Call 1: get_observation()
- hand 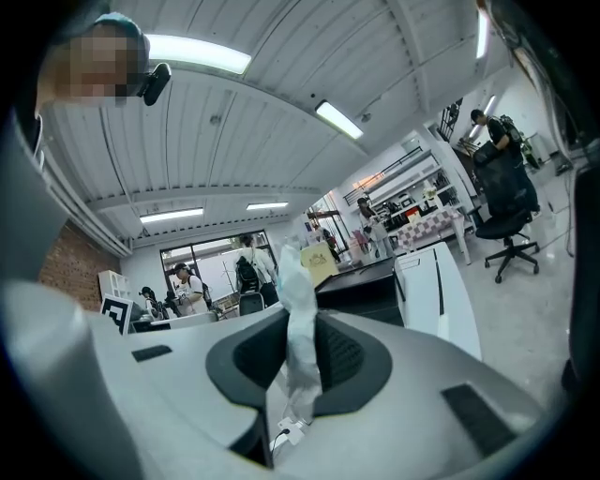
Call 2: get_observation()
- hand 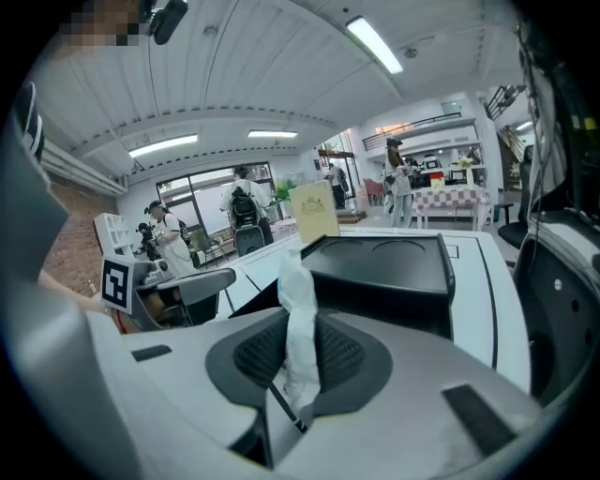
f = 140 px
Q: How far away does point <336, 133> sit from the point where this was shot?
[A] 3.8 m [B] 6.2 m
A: A
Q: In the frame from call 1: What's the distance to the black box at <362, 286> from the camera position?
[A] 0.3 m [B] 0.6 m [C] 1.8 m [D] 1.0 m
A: A
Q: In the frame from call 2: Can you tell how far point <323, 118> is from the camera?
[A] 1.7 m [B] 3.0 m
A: B
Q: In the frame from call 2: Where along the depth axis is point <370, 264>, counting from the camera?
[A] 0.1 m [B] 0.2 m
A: B
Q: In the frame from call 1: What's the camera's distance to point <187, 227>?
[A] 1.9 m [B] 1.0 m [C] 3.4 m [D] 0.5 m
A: C
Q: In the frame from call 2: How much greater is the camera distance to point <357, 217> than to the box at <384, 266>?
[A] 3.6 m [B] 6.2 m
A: A
